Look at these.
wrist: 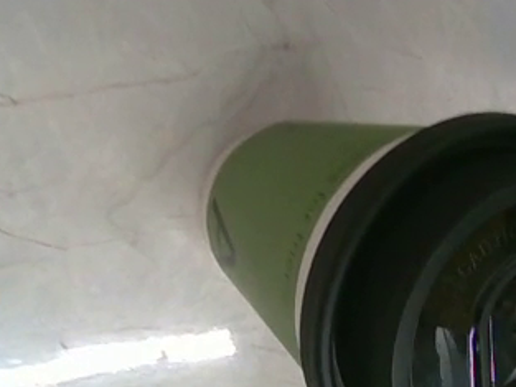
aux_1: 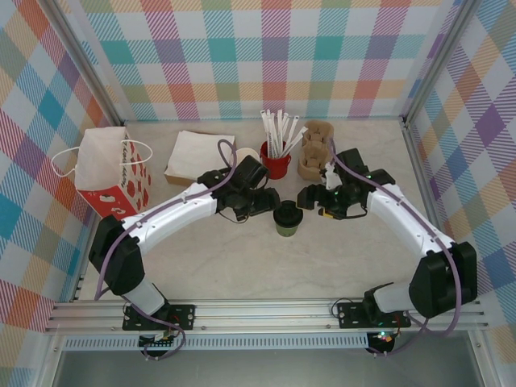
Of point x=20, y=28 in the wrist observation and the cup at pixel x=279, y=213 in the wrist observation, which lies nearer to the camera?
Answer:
cup at pixel x=279, y=213 in the wrist observation
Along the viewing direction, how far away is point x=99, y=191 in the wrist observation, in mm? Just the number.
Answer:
219
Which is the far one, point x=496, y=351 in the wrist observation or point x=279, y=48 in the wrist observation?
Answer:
point x=279, y=48 in the wrist observation
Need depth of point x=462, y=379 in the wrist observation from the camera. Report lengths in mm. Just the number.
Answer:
129
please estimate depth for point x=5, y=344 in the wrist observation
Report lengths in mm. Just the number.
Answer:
217
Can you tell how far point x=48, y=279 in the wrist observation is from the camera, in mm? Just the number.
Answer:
218
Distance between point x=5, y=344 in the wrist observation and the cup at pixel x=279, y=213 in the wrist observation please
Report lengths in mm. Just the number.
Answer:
114
